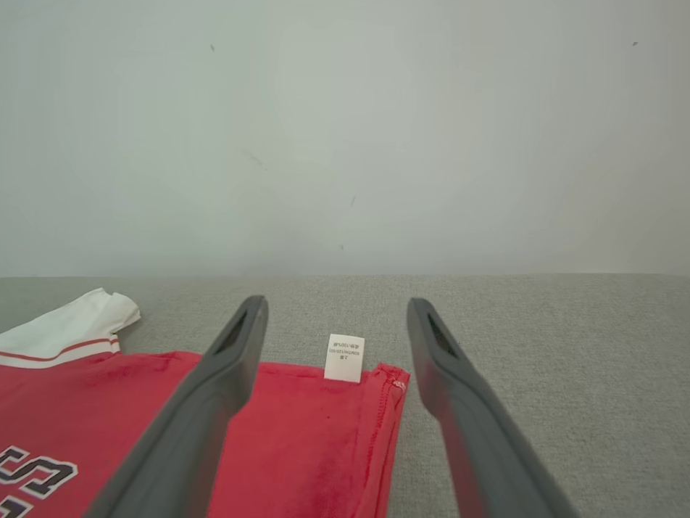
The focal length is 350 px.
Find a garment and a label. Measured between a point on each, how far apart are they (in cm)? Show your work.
Garment: pixel (9, 437), depth ≈ 23.7 cm
Label: pixel (344, 348), depth ≈ 24.7 cm
Offset across the image ≈ 24.2 cm
Depth offset = 24.7 - 23.7 = 1.0 cm
Straight-line distance = sqrt(offset across the image^2 + depth offset^2) = sqrt(24.2^2 + 1.0^2) = 24.2 cm
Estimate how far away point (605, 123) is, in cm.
47.4
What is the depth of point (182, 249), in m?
0.711
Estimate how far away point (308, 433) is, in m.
0.221
